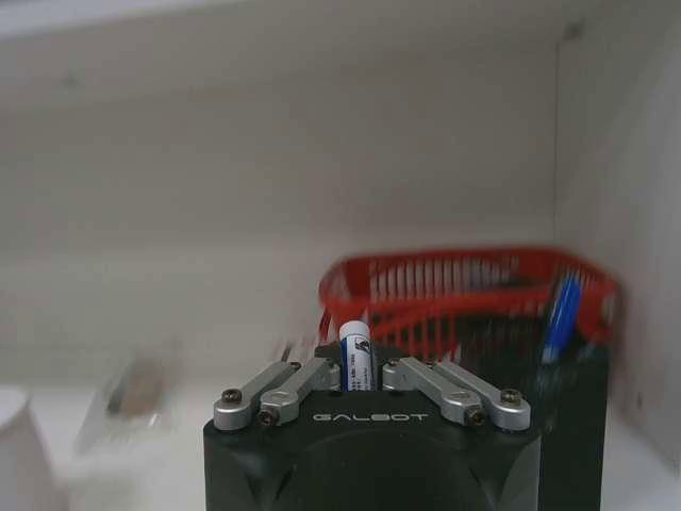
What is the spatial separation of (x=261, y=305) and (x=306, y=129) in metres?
0.23

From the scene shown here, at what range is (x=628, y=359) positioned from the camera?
1.093ft

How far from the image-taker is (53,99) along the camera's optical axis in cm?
46.4

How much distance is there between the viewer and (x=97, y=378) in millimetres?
505

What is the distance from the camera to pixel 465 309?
317mm

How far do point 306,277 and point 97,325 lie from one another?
1.051 feet

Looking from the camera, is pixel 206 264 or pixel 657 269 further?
pixel 206 264

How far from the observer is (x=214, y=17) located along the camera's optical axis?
0.27m

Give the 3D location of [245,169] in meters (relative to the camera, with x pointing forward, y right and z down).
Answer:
(0.511, -0.111, -0.111)

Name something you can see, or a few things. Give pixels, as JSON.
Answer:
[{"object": "white-and-blue pen", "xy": [354, 352]}]

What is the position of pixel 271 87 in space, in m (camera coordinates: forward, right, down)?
(0.483, -0.074, -0.201)

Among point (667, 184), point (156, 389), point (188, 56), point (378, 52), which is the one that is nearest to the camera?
point (667, 184)

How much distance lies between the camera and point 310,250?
0.52 meters

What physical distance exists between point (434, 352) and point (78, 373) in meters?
0.45

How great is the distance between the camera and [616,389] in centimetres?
35.5

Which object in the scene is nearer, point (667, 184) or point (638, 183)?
point (667, 184)

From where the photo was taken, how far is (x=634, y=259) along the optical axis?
31.6cm

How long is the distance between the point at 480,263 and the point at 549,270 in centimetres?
7.3
